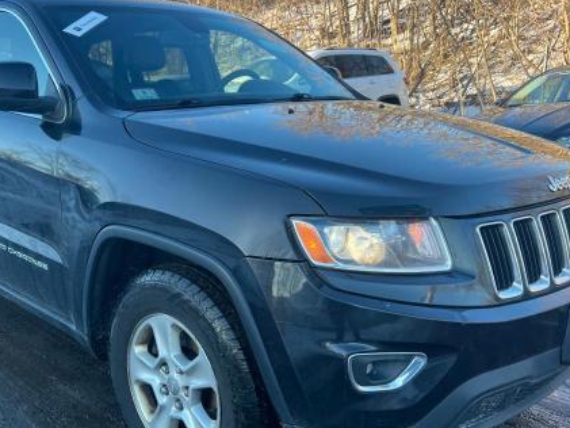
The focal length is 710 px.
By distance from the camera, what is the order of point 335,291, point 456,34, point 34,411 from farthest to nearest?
point 456,34
point 34,411
point 335,291

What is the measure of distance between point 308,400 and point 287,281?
0.36 m

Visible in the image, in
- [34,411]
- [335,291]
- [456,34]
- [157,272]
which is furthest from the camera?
[456,34]

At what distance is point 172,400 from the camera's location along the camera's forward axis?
100 inches

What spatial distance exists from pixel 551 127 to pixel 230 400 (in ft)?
19.3

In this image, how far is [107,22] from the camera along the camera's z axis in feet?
11.0

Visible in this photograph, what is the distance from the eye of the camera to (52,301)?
3.08m

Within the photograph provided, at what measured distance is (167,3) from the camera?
12.8 feet

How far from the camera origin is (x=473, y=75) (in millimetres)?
14373

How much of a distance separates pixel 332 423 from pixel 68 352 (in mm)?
2211

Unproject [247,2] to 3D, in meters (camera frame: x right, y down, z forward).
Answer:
(-0.88, -4.83, 16.30)

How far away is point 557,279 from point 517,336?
323 millimetres

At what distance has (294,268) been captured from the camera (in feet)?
6.86

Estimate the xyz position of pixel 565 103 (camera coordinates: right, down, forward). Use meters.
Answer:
(3.04, -1.20, 8.02)

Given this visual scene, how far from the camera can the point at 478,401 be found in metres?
2.13

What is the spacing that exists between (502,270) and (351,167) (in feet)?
1.83

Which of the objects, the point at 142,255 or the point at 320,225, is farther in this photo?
the point at 142,255

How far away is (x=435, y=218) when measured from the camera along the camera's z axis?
215 cm

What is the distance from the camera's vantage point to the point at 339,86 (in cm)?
398

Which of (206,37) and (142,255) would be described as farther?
(206,37)

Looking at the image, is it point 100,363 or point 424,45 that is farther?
point 424,45

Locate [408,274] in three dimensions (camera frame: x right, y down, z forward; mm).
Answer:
(357, 176, 2097)

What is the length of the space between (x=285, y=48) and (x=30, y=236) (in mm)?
1883
